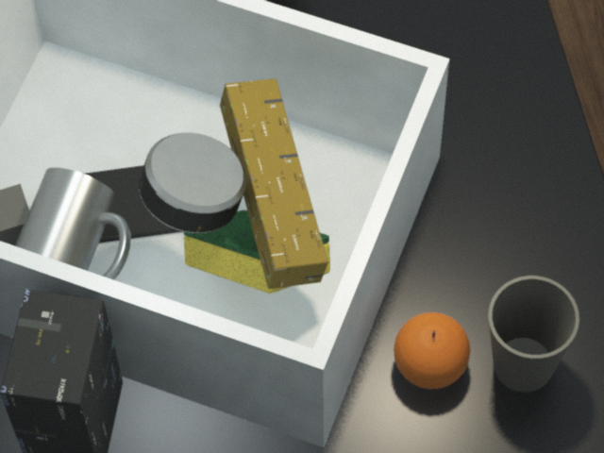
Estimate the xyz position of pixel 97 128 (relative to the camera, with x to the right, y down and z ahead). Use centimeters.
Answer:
(-18.7, -8.9, 188.6)

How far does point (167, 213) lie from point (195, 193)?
0.028 m

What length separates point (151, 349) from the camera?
169.5 centimetres

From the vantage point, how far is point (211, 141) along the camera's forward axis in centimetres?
170.4

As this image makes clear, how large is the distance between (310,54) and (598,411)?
0.393 meters

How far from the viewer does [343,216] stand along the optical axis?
1842 mm

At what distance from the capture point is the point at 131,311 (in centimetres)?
163.8

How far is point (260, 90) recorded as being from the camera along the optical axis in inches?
68.21

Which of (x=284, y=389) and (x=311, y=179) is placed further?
(x=311, y=179)

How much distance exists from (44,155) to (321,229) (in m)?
0.263

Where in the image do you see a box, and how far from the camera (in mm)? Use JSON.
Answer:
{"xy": [274, 184], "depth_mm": 1687}

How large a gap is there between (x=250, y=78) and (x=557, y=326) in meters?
0.356

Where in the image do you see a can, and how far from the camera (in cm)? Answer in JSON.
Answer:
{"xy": [192, 182], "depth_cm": 167.1}

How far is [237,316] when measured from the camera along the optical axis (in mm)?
1799

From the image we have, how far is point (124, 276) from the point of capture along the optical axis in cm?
181.8

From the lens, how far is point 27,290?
1.628 meters

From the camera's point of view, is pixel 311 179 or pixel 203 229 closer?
pixel 203 229

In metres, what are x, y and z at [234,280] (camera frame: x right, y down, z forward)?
(-0.057, 0.046, 1.730)
